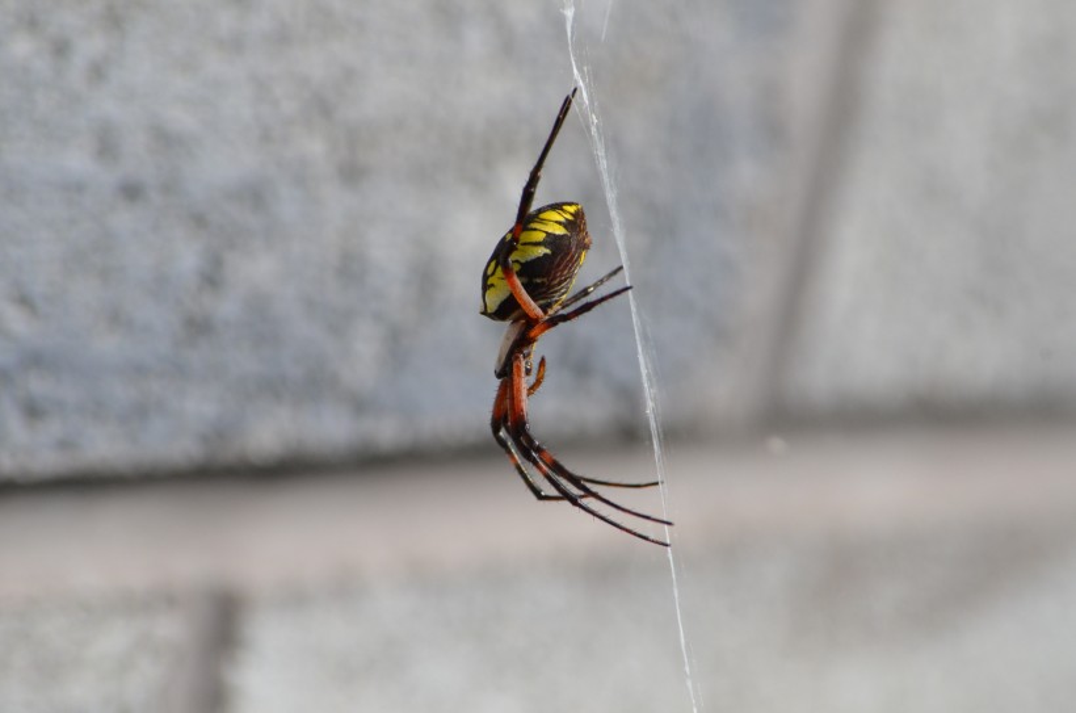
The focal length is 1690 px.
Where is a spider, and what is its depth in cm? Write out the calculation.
Position in the image: (533, 314)
Endpoints: (557, 499), (564, 97)
Apparent span = √((564 − 557)² + (499 − 97)²) = 402 px
Real span ≈ 4.0 cm
Distance = focal length × real span / apparent span = 1690 × 4.0 / 402 = 16.8 cm
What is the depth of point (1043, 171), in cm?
22.6
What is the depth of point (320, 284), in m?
0.19
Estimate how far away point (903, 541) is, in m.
0.24
